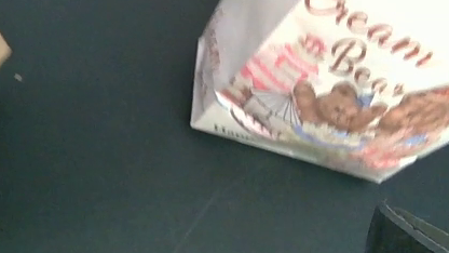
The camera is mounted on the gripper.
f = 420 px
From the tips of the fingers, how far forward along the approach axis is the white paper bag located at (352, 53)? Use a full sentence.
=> Along where the gripper points, the separation between its tips and the white paper bag located at (352, 53) is 17.2 centimeters.
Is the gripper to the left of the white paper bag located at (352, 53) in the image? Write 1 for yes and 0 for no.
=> 1
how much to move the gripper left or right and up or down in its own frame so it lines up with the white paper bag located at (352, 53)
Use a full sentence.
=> The alignment correction needed for the white paper bag located at (352, 53) in the gripper's frame is 10.8 centimeters to the right and 2.4 centimeters down.
